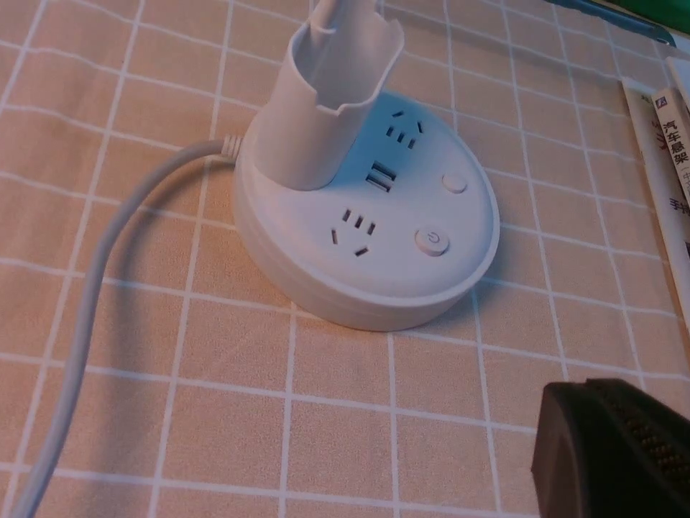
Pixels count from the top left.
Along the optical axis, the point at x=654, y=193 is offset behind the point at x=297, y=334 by 13.4 cm.
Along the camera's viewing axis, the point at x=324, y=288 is 27.6 cm out.
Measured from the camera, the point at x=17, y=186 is 27.6 cm away.
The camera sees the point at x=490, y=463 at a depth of 28.7 cm.
